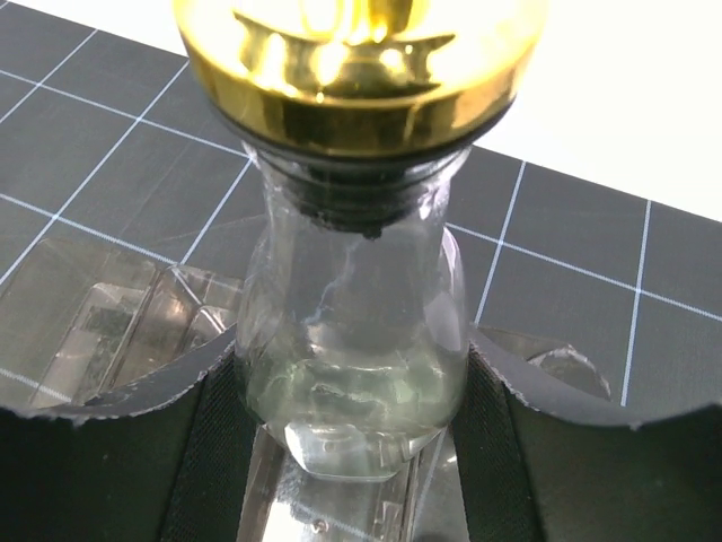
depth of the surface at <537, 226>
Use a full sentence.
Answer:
Looking through the camera, the surface at <537, 226> is about 34.1 cm away.
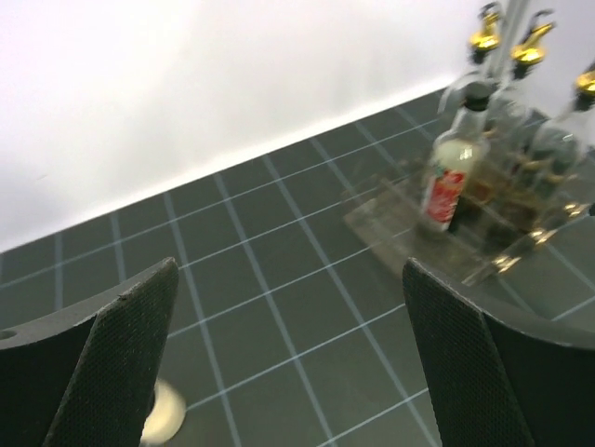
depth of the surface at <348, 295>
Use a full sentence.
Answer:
Looking through the camera, the surface at <348, 295> is about 54.0 cm away.
